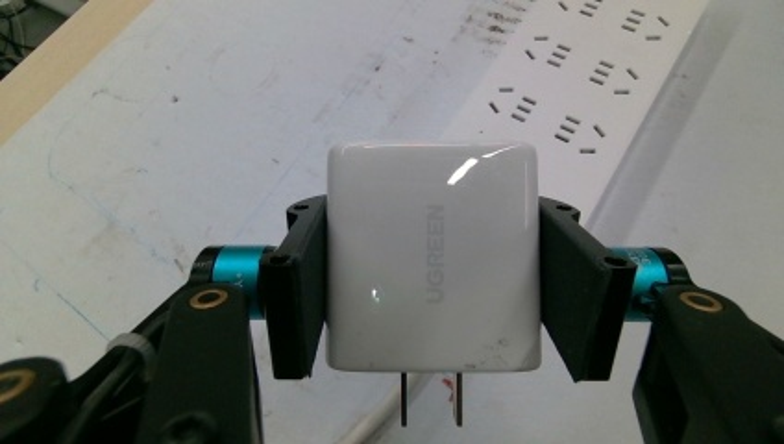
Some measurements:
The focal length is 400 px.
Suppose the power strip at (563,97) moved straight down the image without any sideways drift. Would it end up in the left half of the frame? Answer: No.
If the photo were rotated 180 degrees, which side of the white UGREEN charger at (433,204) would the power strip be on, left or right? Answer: Left.
